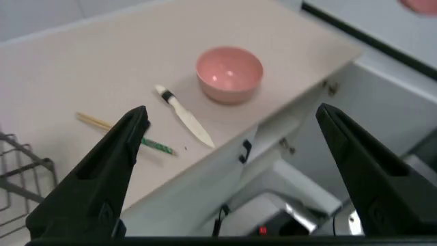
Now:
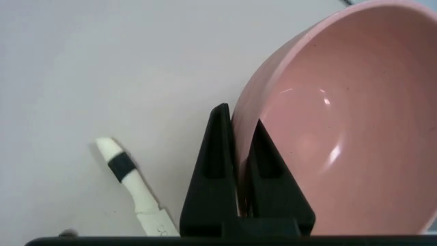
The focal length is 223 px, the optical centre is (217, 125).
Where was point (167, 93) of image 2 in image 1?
[188, 66]
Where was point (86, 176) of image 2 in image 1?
[150, 101]
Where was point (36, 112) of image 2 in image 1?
[123, 78]
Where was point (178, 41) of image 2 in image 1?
[192, 43]
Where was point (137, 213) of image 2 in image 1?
[177, 113]
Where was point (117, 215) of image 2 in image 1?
[166, 116]
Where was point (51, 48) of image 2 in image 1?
[126, 52]
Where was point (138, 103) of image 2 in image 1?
[173, 72]
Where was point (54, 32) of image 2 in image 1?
[127, 45]
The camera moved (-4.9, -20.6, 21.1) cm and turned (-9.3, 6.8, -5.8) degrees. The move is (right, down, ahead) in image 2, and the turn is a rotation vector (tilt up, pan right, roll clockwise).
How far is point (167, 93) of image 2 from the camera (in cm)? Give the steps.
Same point in image 1: (188, 66)
Lens distortion: small
Corrected for the turn = (188, 66) rotated by (9.3, -6.8, 5.8) degrees = (167, 19)
Shift in y = 19 - 93 = -74 px
Pixels from centre = 19 - 125 = -106 px
Depth = (focal length × move down - pixels from centre × move ahead) / shift = (223 × (-20.6) - (-106) × 21.1) / (-74) = (-4593.8 - (-2236.6)) / (-74) = -2357.2 / (-74) = 31.9 cm
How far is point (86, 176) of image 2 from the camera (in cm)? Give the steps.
Same point in image 1: (150, 101)
Lens distortion: small
Corrected for the turn = (150, 101) rotated by (9.3, -6.8, 5.8) degrees = (122, 53)
Shift in y = 53 - 176 = -123 px
Pixels from centre = 53 - 125 = -72 px
Depth = (focal length × move down - pixels from centre × move ahead) / shift = (223 × (-20.6) - (-72) × 21.1) / (-123) = (-4593.8 - (-1519.2)) / (-123) = -3074.6 / (-123) = 25.0 cm
